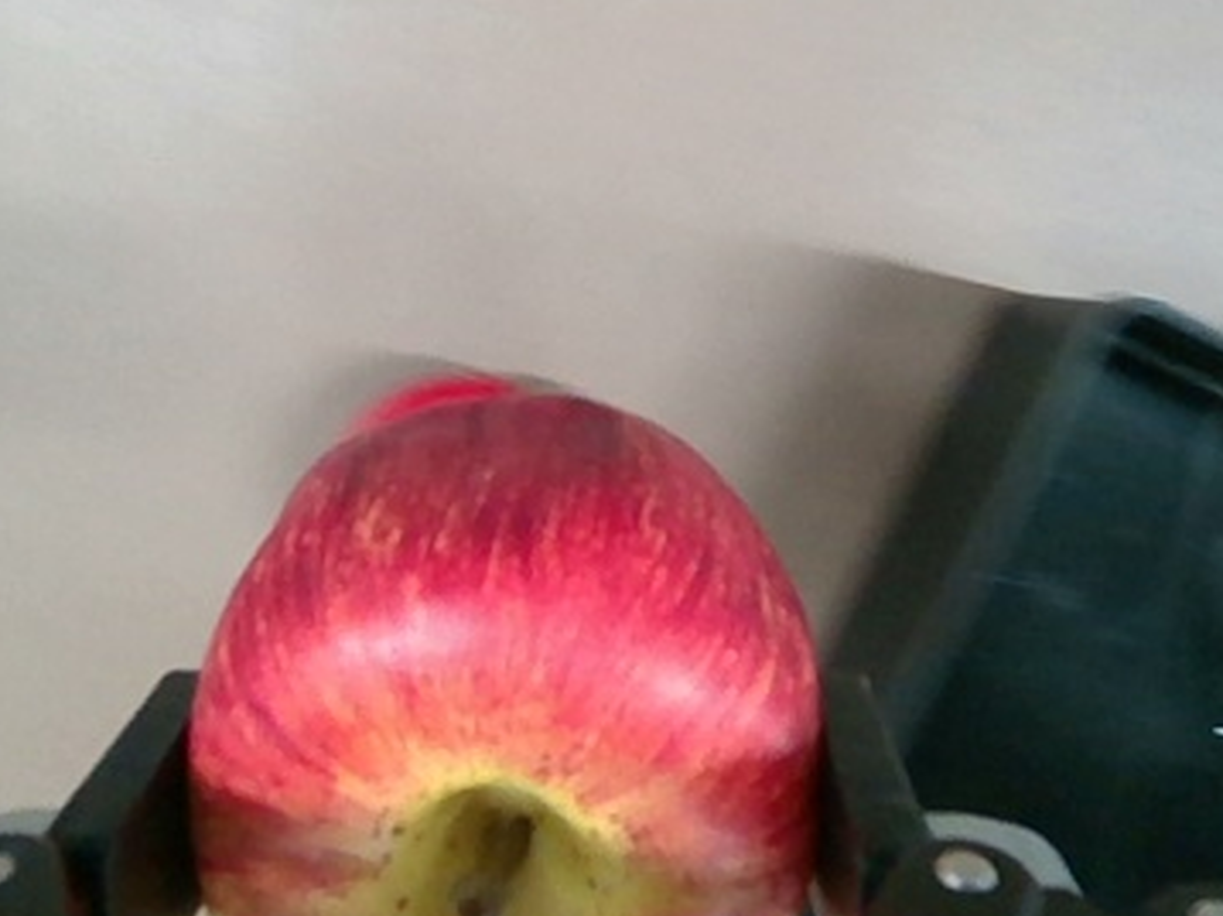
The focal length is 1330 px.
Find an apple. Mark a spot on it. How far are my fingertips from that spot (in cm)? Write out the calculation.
Where the fingertips would meet: at (512, 772), depth ≈ 16.4 cm
Apple: at (507, 729), depth ≈ 12.5 cm
Ahead = object depth - fingertip depth = 12.5 - 16.4 = -3.9 cm
Right of the fingertips ≈ 0.2 cm
Down from the fingertips ≈ -1.9 cm
Total distance = sqrt(ahead^2 + right^2 + down^2) = sqrt((-3.9)^2 + 0.2^2 + (-1.9)^2) = 4.3 cm
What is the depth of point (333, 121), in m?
0.444
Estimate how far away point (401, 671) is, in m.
0.125
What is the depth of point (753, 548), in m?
0.140
